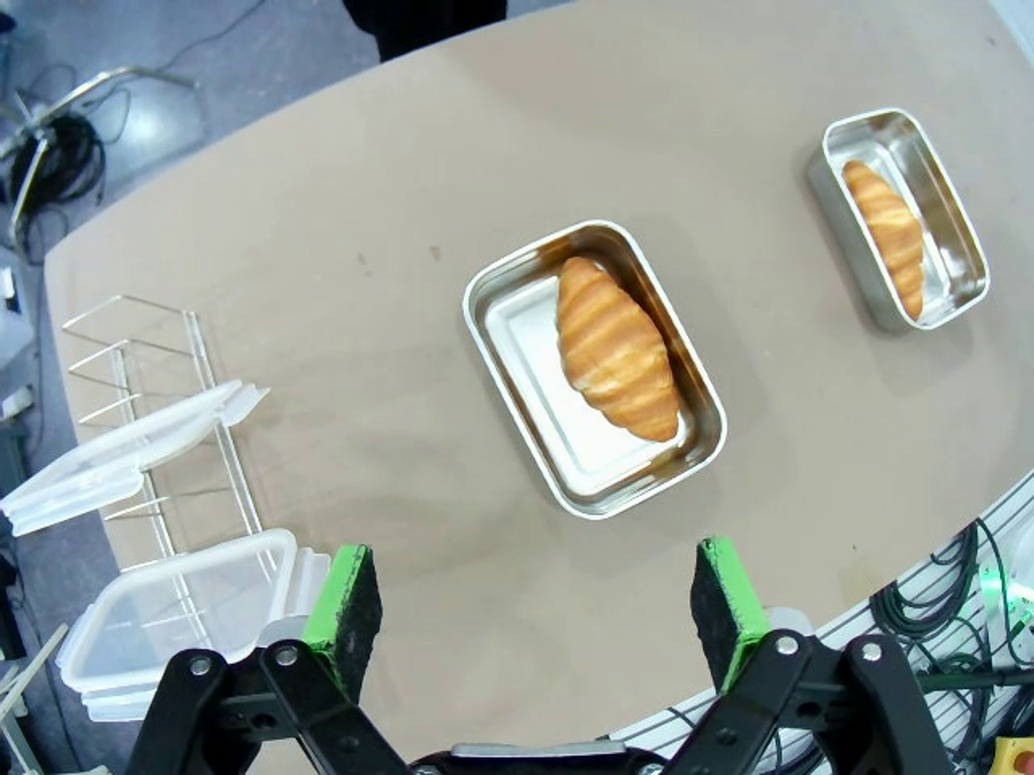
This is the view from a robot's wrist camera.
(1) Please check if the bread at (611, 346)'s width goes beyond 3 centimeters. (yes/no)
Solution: yes
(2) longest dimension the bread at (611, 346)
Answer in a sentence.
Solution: At full length, the bread at (611, 346) measures close to 12.5 centimeters.
